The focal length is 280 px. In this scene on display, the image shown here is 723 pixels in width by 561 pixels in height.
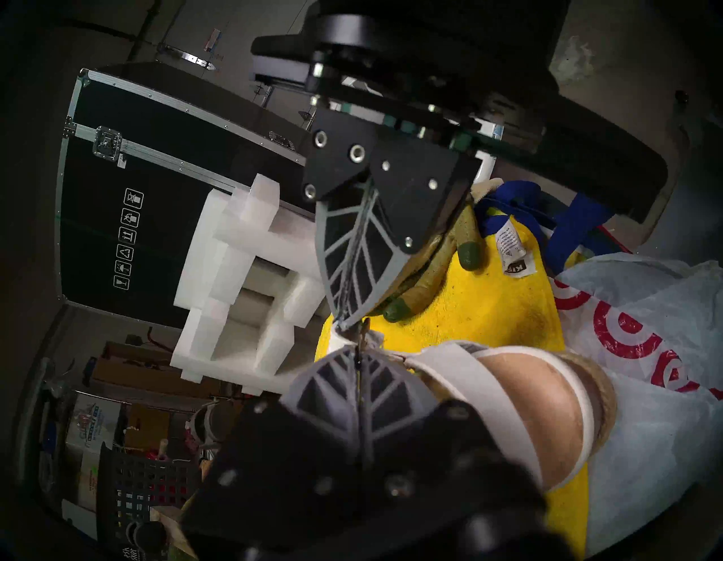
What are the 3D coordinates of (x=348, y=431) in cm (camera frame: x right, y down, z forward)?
(-0.3, 4.1, 7.2)

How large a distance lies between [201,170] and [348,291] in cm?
104.7

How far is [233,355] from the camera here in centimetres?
107.2

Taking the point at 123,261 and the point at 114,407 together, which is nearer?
the point at 123,261

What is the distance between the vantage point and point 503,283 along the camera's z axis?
0.199m

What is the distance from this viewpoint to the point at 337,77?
0.211ft

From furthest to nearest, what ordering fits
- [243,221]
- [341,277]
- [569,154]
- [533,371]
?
[243,221] → [341,277] → [533,371] → [569,154]

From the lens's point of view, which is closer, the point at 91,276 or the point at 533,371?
the point at 533,371

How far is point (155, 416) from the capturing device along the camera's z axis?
1701mm

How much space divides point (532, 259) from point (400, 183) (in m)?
0.156

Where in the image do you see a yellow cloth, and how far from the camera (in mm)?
(488, 313), 204 mm

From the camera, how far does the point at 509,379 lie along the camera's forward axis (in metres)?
0.091

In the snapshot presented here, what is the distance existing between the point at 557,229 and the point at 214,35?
315.3 centimetres

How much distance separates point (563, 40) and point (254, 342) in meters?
2.143

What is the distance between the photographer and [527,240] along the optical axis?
0.643 ft

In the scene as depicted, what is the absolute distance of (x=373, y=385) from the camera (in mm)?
91

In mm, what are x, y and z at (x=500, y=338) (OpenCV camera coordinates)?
(99, 42, 187)

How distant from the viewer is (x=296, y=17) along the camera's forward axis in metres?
2.073
